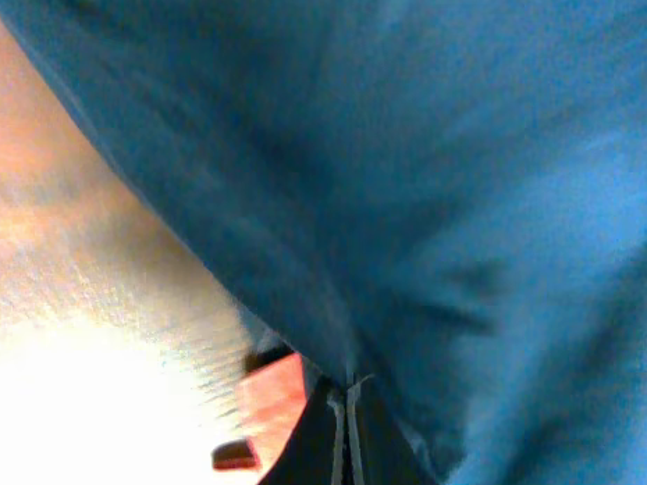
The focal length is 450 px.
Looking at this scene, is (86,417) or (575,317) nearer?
(86,417)

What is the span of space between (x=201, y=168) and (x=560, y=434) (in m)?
0.195

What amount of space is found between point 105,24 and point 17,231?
7.4cm

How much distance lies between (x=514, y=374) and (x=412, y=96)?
0.129 meters

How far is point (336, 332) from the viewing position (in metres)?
0.178

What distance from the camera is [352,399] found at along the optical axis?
0.078 meters

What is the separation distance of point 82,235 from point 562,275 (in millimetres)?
199

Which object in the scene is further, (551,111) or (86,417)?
(551,111)

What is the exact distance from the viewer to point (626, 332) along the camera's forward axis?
211mm

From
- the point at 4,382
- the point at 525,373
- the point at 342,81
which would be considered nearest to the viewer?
the point at 4,382

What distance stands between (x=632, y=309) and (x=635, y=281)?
0.045 ft

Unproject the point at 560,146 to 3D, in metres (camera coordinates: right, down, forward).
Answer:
(0.109, -0.044, 0.203)

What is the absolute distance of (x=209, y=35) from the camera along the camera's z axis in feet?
0.528

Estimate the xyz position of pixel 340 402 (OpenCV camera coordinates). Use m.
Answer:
(0.003, 0.027, 0.077)

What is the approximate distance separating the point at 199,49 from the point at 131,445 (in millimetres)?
140

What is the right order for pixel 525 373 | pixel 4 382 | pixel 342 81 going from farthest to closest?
pixel 525 373 → pixel 342 81 → pixel 4 382

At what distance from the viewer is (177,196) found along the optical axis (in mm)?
161

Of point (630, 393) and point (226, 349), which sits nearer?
point (226, 349)

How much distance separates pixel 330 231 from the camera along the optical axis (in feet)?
0.584

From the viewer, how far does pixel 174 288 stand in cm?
16.1

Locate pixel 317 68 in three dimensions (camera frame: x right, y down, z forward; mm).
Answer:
(-2, -65, 170)

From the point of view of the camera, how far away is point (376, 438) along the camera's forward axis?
65 millimetres

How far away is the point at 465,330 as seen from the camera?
190mm
